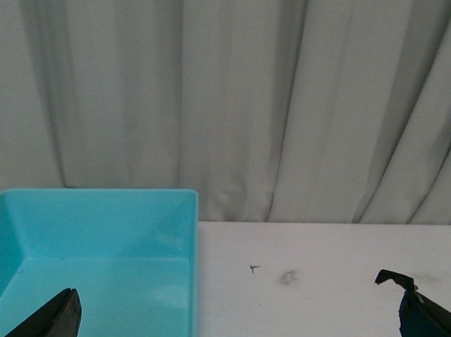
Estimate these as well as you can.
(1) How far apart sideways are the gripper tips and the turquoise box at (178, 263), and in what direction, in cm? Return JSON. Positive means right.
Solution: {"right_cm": -3.2}
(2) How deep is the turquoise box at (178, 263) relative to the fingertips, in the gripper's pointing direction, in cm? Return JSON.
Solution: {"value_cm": 33.6}
